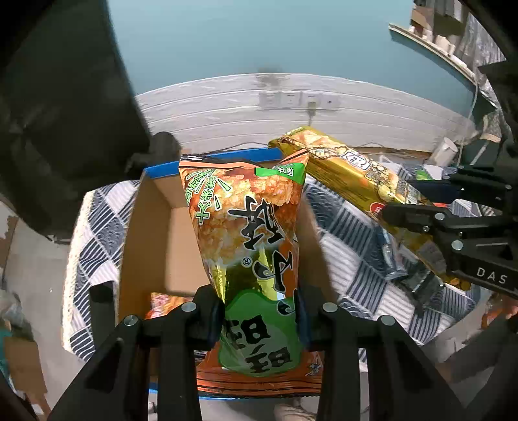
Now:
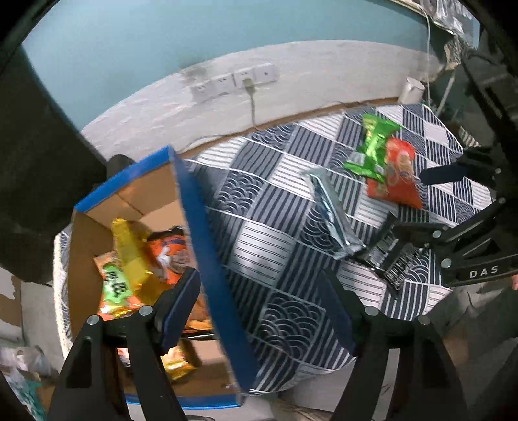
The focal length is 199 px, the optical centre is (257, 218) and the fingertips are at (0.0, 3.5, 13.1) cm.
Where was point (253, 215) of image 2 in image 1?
[333, 231]
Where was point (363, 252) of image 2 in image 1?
[405, 278]
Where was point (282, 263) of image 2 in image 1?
[351, 275]
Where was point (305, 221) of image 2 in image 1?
[368, 245]
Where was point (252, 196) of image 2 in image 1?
[330, 213]
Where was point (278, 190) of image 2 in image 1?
[350, 215]
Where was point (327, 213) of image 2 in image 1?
[385, 243]
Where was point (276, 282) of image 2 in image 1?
[345, 290]
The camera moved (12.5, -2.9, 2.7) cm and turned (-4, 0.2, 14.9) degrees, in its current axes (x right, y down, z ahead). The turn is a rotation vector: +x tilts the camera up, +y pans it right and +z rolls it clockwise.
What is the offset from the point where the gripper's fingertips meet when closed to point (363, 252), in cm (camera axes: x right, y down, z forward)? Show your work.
Match in image 1: (405, 278)
Lens distortion: too large to triangulate
Depth by eye ≈ 23.4 cm
Right of the camera ≈ 13.9 cm
Down from the camera ≈ 4.6 cm
From the fingertips = (right, down, depth) - fingertips = (13.9, 4.6, 23.4) - (0.0, 3.5, 13.1) = (13.9, 1.1, 10.3) cm
Between the fingers? no
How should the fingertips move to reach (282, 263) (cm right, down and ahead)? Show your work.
Match in image 1: (351, 275)
Lens distortion: too large to triangulate
Depth by eye ≈ 24.5 cm
Right of the camera ≈ 3.2 cm
Down from the camera ≈ 5.8 cm
From the fingertips = (right, down, depth) - fingertips = (3.2, 5.8, 24.5) - (0.0, 3.5, 13.1) = (3.2, 2.3, 11.4) cm
Between the fingers? no
